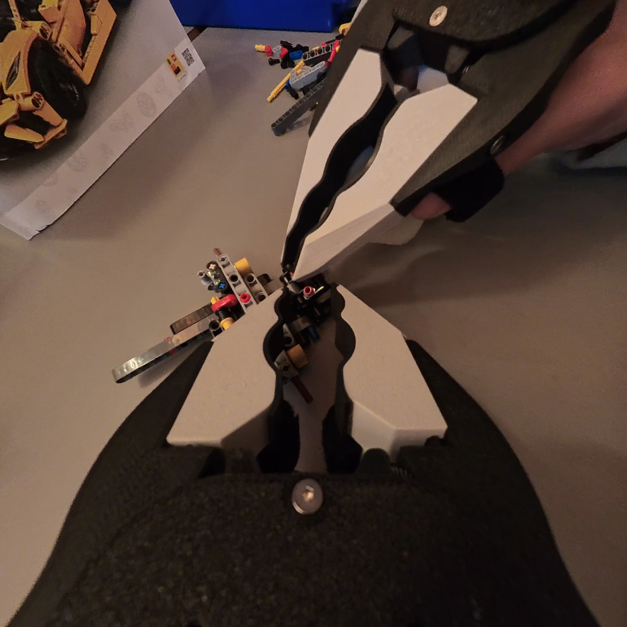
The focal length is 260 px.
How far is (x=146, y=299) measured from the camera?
19.4 centimetres

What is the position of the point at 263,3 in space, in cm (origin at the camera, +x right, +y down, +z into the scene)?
(-5.9, -36.2, 30.7)

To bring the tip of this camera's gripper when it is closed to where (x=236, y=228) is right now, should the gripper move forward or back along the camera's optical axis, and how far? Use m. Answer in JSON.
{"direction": "forward", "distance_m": 0.058}

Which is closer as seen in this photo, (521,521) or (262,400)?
(521,521)

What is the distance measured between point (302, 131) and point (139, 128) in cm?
17.3

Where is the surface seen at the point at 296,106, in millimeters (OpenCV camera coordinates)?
(-16, -189, 240)

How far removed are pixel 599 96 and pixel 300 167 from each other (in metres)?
0.18

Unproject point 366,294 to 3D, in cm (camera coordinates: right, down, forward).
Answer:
(3.5, -1.2, 17.4)

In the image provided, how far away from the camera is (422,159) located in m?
0.10

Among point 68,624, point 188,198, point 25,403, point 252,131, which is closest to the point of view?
point 68,624

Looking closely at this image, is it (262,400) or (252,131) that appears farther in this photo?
(252,131)

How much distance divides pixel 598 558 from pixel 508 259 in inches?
5.98

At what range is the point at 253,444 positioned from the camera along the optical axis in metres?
0.07

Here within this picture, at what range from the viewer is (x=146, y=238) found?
0.22 m

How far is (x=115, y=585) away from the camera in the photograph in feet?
0.13

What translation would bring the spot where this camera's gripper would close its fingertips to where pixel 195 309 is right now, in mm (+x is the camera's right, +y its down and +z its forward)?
(-83, 12, 33)

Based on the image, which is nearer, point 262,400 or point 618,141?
point 262,400

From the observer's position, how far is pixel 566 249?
0.17 m

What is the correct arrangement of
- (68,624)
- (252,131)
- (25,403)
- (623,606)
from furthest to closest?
(252,131), (25,403), (623,606), (68,624)

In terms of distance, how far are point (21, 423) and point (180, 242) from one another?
156 mm

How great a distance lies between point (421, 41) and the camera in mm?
102

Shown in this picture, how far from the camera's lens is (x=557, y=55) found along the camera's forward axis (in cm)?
7.5

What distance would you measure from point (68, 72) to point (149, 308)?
21.3 cm

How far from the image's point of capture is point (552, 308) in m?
0.16

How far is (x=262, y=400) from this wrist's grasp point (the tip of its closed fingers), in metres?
0.09

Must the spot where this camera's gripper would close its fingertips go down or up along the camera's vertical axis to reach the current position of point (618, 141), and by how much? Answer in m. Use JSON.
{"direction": "up", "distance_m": 0.084}
